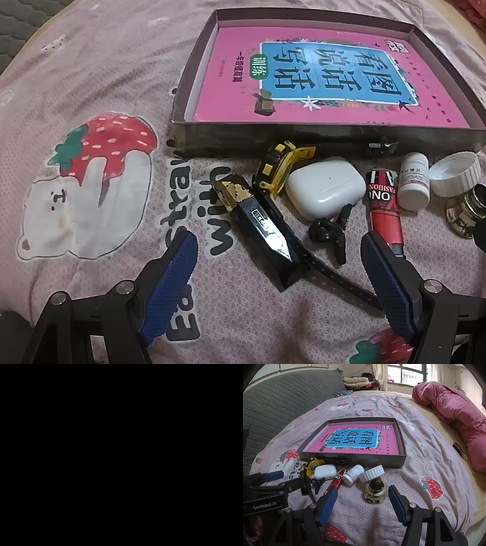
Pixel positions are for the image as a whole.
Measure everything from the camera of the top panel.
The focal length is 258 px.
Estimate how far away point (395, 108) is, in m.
0.24
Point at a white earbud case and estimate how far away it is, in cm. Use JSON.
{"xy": [325, 186], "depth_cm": 18.4}
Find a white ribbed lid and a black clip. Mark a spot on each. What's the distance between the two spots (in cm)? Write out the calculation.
White ribbed lid: pixel (457, 172), depth ≈ 18.2 cm
Black clip: pixel (329, 232), depth ≈ 16.5 cm
Offset across the image ≈ 12.3 cm
Depth offset = 18.2 - 16.5 = 1.7 cm
Total distance = √(offset across the image² + depth offset²) = √(12.3² + 1.7²) = 12.4 cm
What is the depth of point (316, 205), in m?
0.17
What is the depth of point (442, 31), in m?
0.39
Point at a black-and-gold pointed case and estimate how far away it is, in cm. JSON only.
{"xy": [263, 230], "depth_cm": 15.7}
